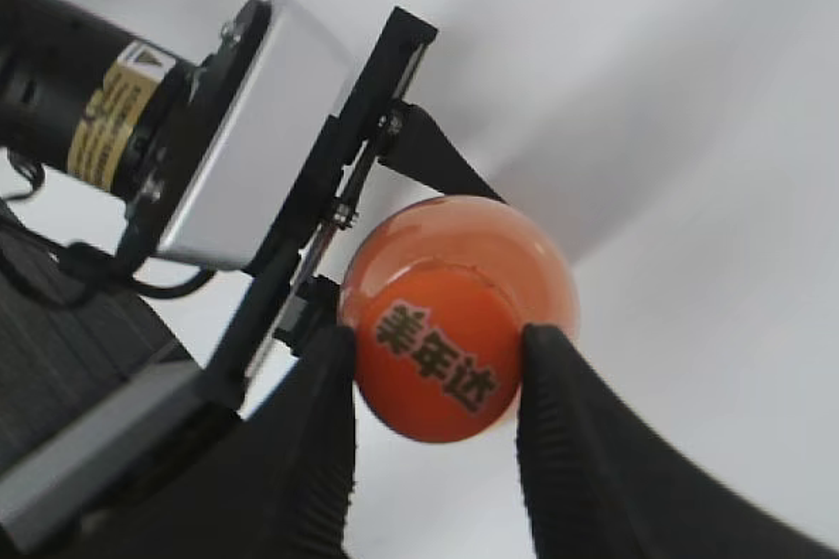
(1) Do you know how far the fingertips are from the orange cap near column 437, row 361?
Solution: 0.4 inches
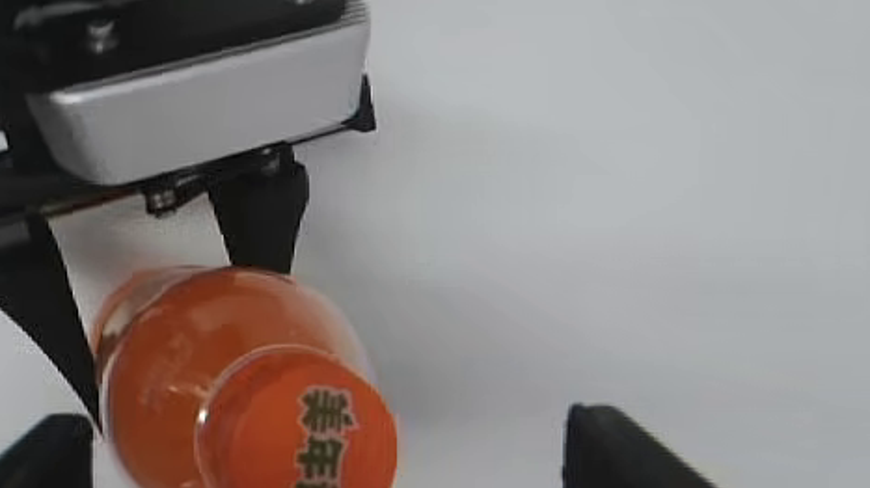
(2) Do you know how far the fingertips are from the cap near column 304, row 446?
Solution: 0.9 inches
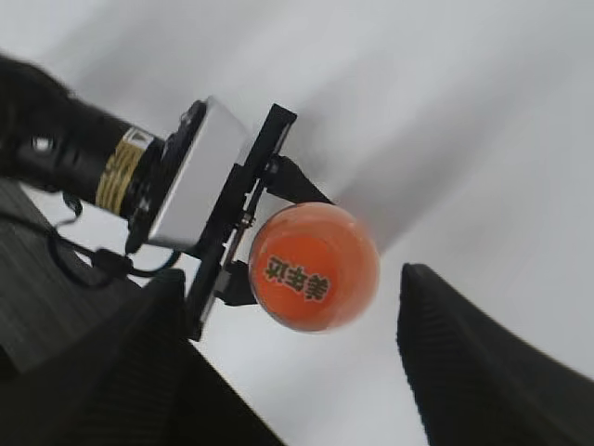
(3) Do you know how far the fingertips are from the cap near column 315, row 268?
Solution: 1.2 inches
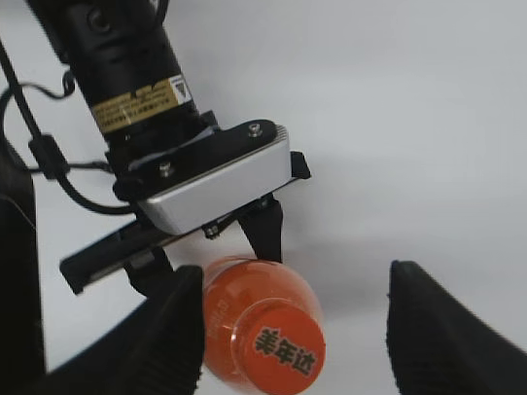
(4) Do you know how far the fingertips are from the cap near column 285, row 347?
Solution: 1.8 inches
